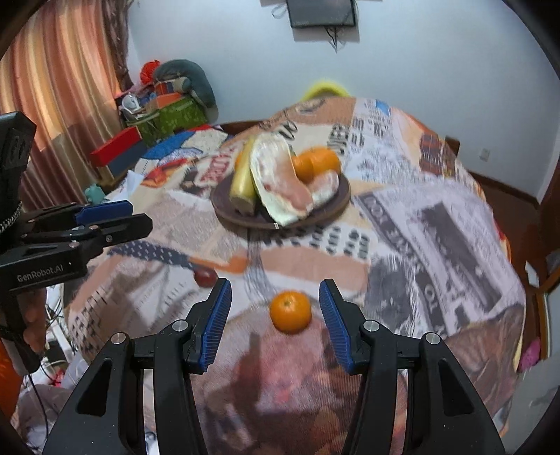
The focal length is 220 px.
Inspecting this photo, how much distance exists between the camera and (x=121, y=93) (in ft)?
4.104

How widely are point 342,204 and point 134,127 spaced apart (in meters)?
1.162

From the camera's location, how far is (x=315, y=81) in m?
1.152

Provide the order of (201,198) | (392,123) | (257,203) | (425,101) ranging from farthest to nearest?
(425,101) > (392,123) > (201,198) > (257,203)

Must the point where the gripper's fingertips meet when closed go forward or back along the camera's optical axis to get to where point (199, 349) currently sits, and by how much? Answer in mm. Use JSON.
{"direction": "back", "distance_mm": 62}

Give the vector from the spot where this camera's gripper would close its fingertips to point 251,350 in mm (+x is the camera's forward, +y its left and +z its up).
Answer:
(28, 20, -60)

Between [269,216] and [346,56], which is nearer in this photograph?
[269,216]

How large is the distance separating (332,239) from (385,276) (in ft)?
0.233

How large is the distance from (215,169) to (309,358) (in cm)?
34.6

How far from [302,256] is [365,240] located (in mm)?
73

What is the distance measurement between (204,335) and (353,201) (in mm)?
246

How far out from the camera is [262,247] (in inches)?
9.56

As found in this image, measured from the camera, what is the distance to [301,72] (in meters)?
1.135

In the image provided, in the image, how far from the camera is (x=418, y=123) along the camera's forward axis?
0.464m

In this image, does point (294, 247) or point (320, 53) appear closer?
point (294, 247)

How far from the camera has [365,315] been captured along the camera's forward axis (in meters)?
0.164

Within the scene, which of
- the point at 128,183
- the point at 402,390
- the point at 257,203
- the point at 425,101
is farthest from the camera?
the point at 425,101

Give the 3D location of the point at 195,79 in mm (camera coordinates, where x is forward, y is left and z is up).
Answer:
(1245, 583, 1140)

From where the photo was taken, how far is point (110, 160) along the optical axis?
0.813m

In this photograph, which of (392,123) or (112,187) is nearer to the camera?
(392,123)

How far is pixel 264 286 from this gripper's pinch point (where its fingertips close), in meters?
0.076

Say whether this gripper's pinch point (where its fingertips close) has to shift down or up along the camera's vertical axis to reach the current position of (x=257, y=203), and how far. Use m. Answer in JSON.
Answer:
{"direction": "up", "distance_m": 0.071}

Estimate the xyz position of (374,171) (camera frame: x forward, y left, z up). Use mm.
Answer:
(333, -172, 104)

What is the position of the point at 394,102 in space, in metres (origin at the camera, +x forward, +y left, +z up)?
(1.052, -0.780, 0.837)

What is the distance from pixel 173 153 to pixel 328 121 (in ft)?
2.469

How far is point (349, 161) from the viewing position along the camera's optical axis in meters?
0.374

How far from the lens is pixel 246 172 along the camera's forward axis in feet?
0.845
